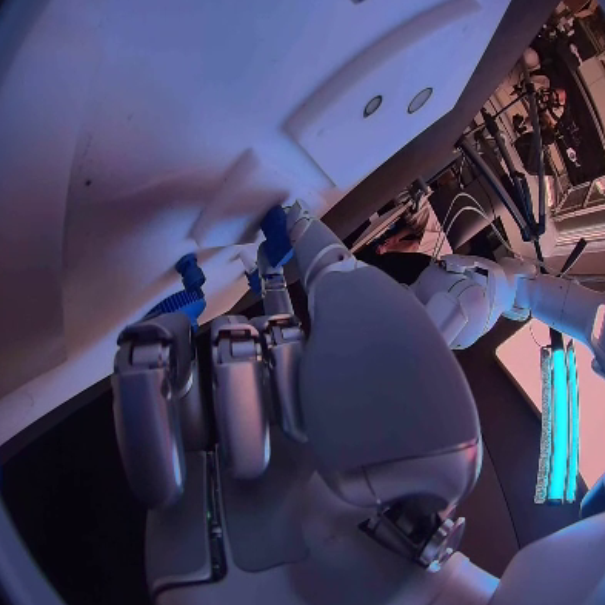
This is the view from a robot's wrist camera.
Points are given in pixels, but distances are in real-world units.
Please estimate how far pixel <328, 214> lies from pixel <205, 257>.
17.7 centimeters.

How far is pixel <154, 240> from me, looking through this camera?
8.2 centimeters.

Give me the direct distance from pixel <154, 240> to pixel <276, 180>.
6.6 centimeters.

whether pixel <167, 262> is farther from the viewer than pixel <205, 257>
No.

